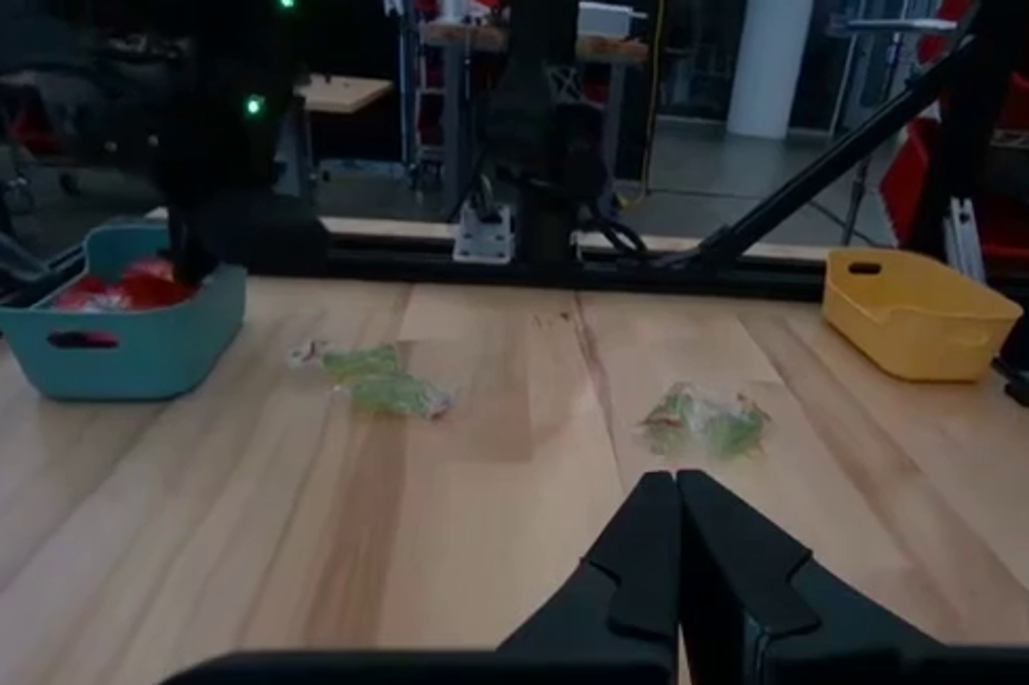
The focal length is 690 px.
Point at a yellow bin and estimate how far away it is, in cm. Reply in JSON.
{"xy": [918, 315], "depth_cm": 48.6}
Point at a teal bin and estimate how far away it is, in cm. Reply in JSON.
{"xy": [98, 357], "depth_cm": 36.1}
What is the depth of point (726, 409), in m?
0.45
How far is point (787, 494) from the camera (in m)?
0.37
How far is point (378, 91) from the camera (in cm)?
227.5
